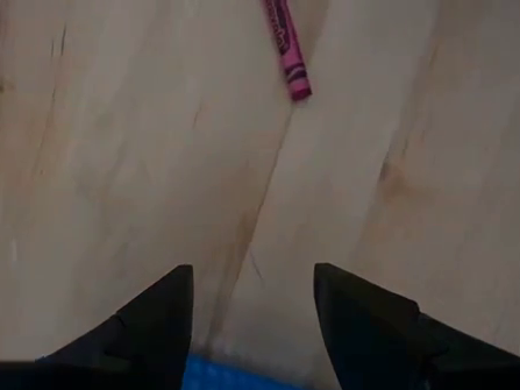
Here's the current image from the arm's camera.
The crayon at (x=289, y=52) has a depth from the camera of 0.160 metres.
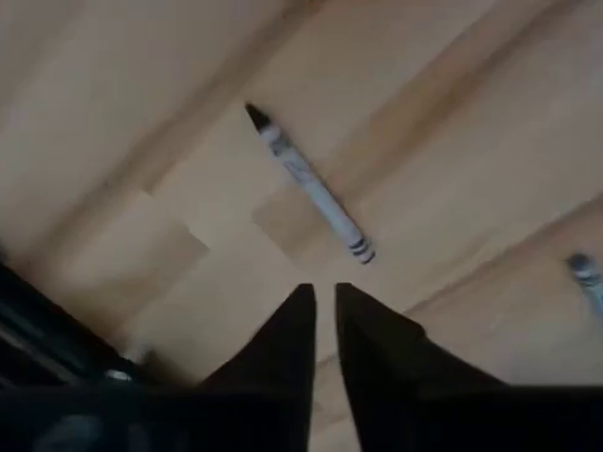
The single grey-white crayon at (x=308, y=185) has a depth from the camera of 0.186 metres.
